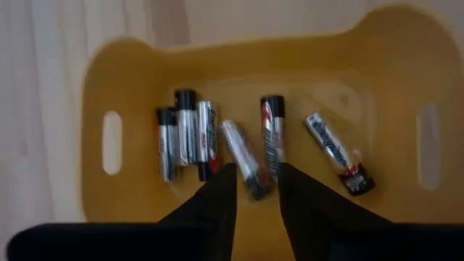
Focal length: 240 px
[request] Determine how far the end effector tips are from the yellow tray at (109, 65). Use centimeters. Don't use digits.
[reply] Nine centimetres.
